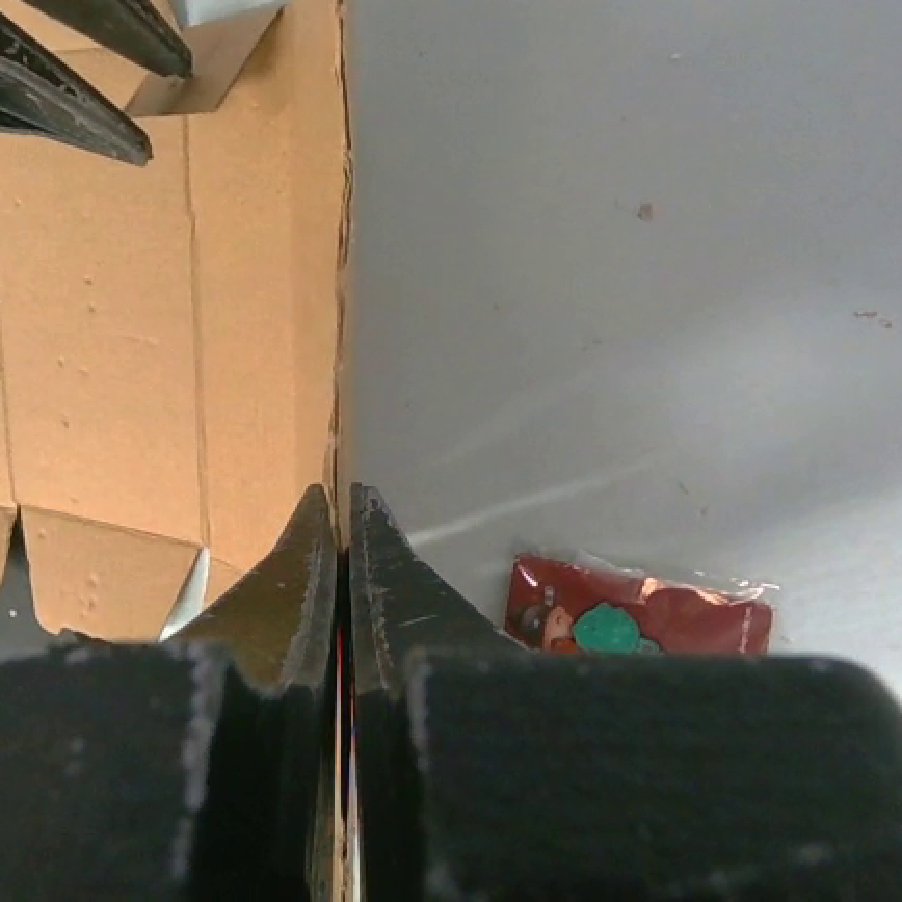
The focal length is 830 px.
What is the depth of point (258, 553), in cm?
28.8
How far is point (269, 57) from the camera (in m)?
0.238
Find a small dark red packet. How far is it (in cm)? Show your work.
Pixel: (566, 609)
Edge pixels: (510, 597), (766, 643)
Size in pixels = √((766 - 510)² + (643 - 597)²) = 260 px
Real size ≈ 6.8 cm
Depth = focal length · real size / size in pixels = 830 · 6.8 / 260 = 21.7 cm
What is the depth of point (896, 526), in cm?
20.4
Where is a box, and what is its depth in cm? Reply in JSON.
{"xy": [119, 331], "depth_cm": 28.6}
